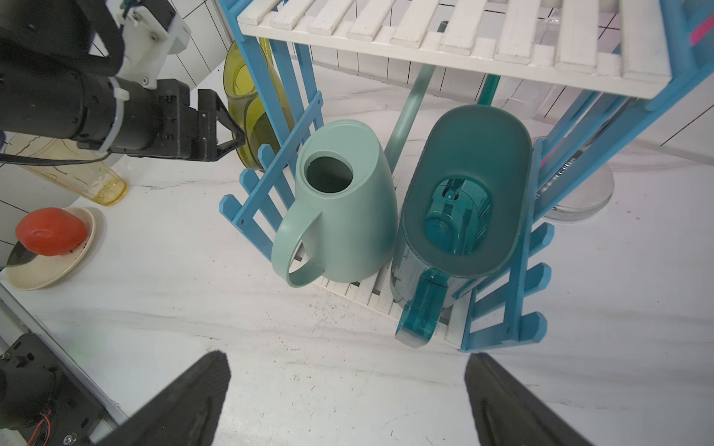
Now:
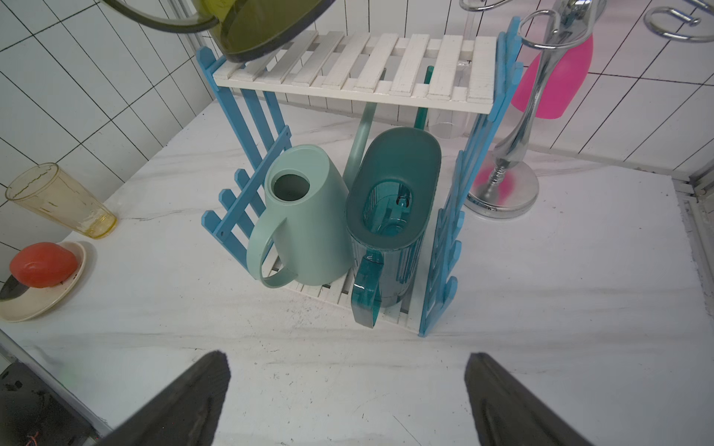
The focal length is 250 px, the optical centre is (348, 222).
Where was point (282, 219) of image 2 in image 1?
[317, 214]
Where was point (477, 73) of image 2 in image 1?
[634, 32]
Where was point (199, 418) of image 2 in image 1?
on the gripper
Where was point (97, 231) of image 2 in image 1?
[107, 198]
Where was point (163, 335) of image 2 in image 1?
[176, 319]
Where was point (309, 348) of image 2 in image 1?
[334, 351]
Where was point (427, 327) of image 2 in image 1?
[472, 344]
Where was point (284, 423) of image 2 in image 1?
[305, 431]
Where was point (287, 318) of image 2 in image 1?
[309, 314]
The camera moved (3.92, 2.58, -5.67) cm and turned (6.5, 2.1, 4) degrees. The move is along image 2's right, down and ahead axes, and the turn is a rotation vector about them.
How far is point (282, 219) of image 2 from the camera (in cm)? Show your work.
Match in image 1: (317, 214)
Lens distortion: small
Without the rotation = (317, 214) rotated by (-6.5, -2.1, -4) degrees = (308, 245)
Parallax in x = 308 − 282 = 26 px
Pixels from centre = 308 − 348 = -40 px
Depth = (focal length × move right − pixels from centre × move ahead) / parallax = (250 × 3.92 − (-40) × (-5.67)) / 26 = (980 − 226.8) / 26 = 753.2 / 26 = 29.0 cm
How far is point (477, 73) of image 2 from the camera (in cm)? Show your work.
Match in image 1: (634, 32)
Lens distortion: small, but non-square pixels can throw off triangulation
Depth by eye ≈ 21.5 cm
